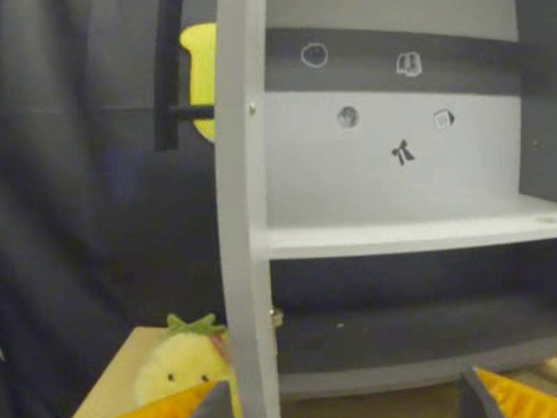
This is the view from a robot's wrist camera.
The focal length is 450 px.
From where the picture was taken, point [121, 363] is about 73.6cm away.
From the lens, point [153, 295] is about 105.7cm away.
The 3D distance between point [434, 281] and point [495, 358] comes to 25.6cm.
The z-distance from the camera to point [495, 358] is 49.9cm.
